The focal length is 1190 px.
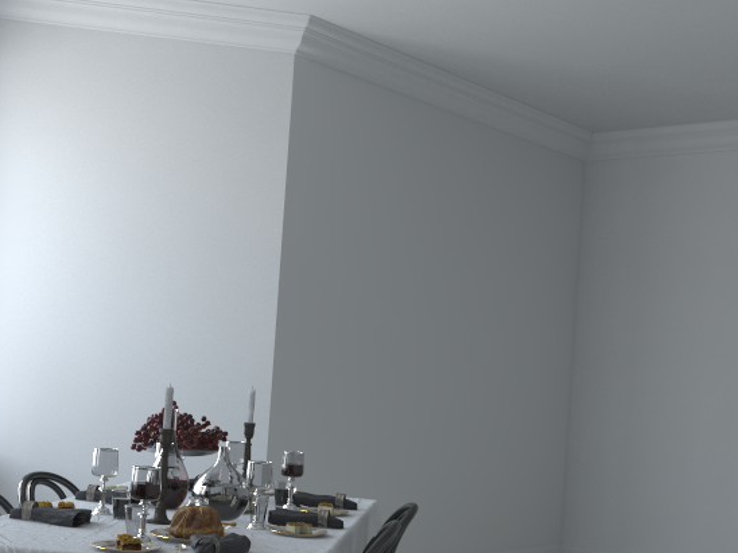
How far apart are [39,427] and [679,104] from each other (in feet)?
15.6

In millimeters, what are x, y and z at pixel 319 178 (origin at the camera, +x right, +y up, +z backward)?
(-289, 572, -7010)

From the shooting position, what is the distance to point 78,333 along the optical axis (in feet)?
21.2

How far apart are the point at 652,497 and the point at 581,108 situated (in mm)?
2879

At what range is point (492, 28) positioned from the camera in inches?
268

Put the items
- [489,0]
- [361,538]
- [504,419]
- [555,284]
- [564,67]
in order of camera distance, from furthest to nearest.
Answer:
[555,284]
[504,419]
[564,67]
[489,0]
[361,538]

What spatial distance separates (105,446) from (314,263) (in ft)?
5.24

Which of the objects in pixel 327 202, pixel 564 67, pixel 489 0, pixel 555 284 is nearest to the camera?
pixel 489 0

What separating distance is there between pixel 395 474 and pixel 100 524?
4.13m

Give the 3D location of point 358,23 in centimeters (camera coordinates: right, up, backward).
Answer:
(-6, 143, -684)

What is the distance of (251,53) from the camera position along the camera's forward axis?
6787mm

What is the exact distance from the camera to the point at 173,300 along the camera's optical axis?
6586mm

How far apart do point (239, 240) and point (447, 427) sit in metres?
2.20

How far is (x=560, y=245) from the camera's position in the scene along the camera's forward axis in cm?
920

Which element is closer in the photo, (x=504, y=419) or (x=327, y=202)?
(x=327, y=202)

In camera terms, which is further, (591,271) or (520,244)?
(591,271)

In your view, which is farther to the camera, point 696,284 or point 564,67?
point 696,284

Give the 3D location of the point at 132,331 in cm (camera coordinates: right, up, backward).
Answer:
(-130, -30, -652)

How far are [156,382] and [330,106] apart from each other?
6.31 ft

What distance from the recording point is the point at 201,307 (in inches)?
261

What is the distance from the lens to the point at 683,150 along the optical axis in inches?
352

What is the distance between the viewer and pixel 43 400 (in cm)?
638

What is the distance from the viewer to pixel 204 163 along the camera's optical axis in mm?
6677
